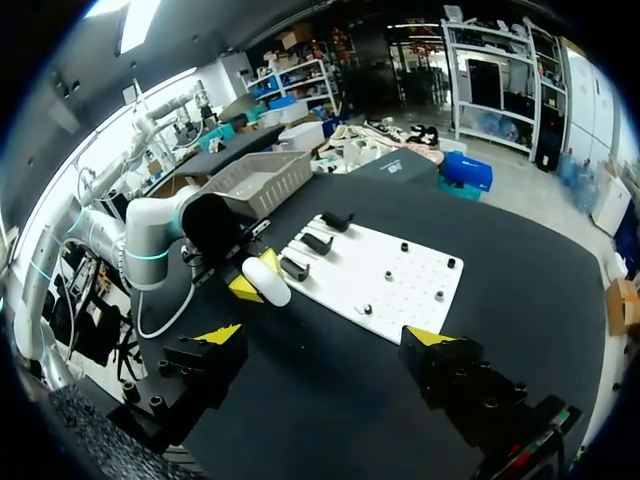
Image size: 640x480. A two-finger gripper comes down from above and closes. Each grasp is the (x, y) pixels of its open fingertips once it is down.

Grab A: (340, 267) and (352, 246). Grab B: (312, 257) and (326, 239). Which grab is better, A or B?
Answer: B

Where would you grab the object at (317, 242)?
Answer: [[311, 256], [325, 239]]

